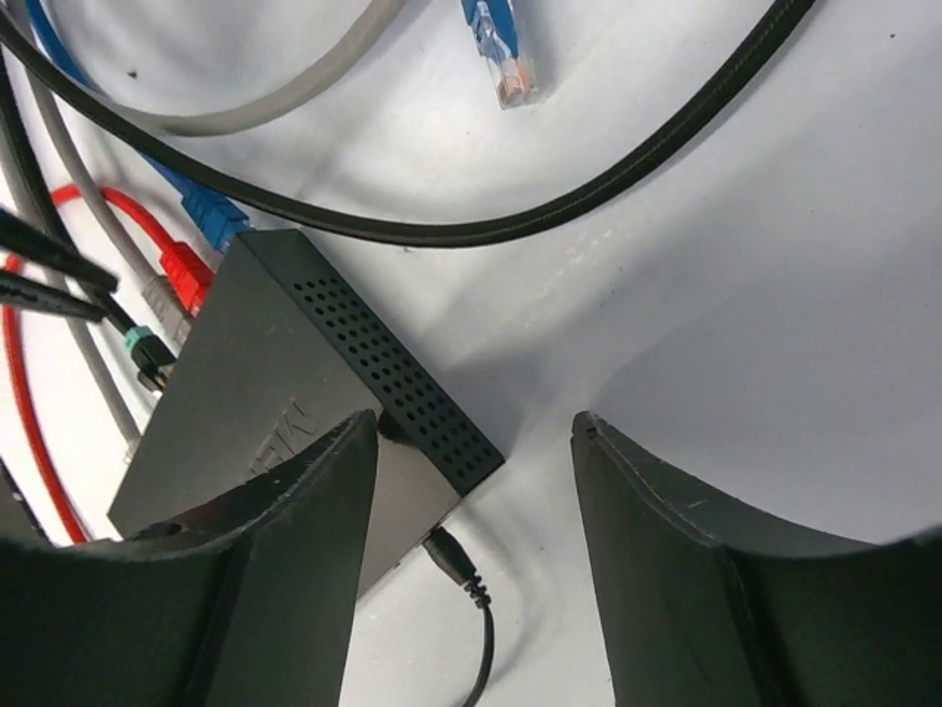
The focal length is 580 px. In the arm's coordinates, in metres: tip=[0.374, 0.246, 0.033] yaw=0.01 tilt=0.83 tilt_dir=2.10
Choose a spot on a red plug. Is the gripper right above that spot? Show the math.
Red plug: pixel (187, 273)
Going straight down, the gripper lands at: (502, 406)
Gap right in the picture ≈ -0.114 m
Gap up in the picture ≈ 0.036 m
Picture right, in the arm's axes = (cos(yaw), sin(yaw)) = (cos(0.01), sin(0.01)) = (1.000, 0.010)
Picture up, in the arm's axes = (-sin(yaw), cos(yaw)) = (-0.010, 1.000)
Move = gap right · picture right + gap up · picture up = -0.114 · (1.000, 0.010) + 0.036 · (-0.010, 1.000) = (-0.114, 0.035) m
Goal = tip + move = (0.374, 0.246) + (-0.114, 0.035) = (0.260, 0.281) m
Length of the move = √((-0.114)² + 0.035²) = 0.119 m
Lined up (within 0.02 m)? 0.119 ≥ 0.02, so no
